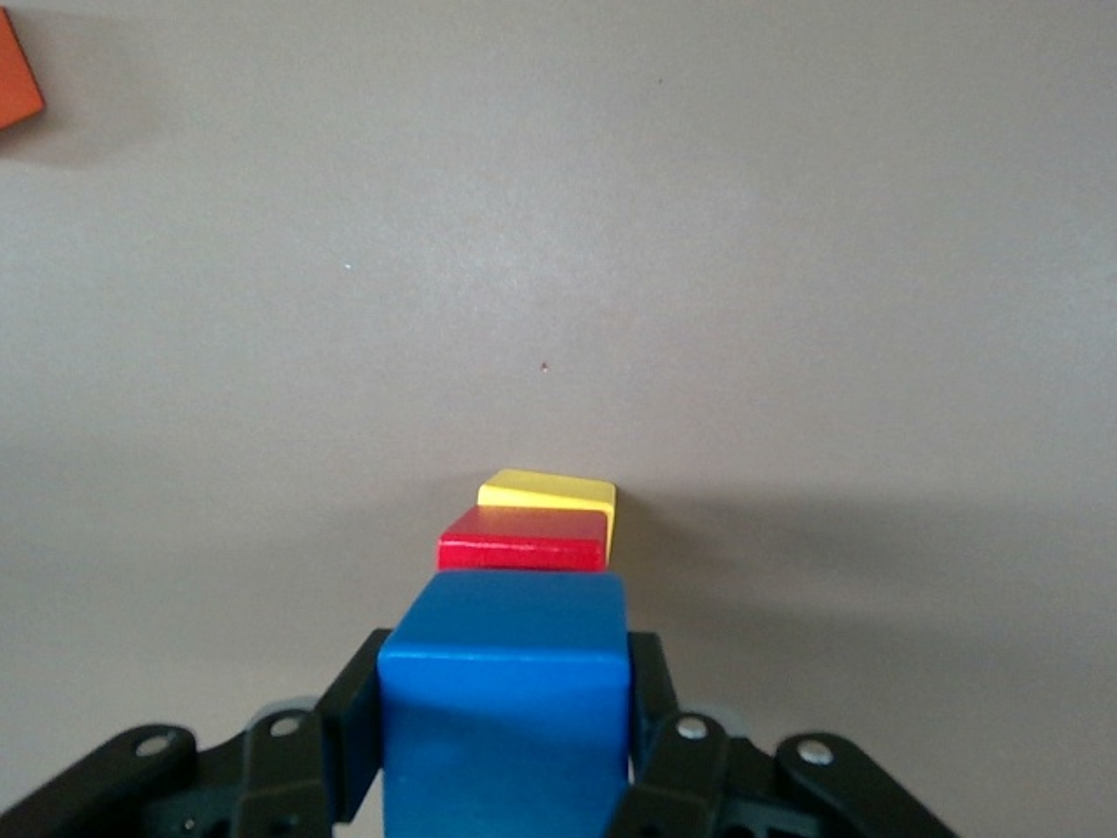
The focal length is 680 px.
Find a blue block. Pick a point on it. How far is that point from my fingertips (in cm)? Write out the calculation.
Where the fingertips would meet: pixel (518, 667), depth ~ 16.4 cm
Blue block: pixel (505, 697), depth ~ 13.1 cm
Forward = object depth - fingertip depth = 13.1 - 16.4 = -3.3 cm
Right of the fingertips ~ 0.0 cm
Down from the fingertips ~ -0.6 cm
Distance = sqrt(forward**2 + right**2 + down**2) = sqrt((-3.3)**2 + 0.0**2 + (-0.6)**2) = 3.4 cm
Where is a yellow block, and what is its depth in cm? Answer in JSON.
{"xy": [548, 489], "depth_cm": 26.0}
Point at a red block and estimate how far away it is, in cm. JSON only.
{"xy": [522, 542], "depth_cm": 19.5}
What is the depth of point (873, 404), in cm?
27.8
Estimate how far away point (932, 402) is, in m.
0.275
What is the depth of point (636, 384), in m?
0.286
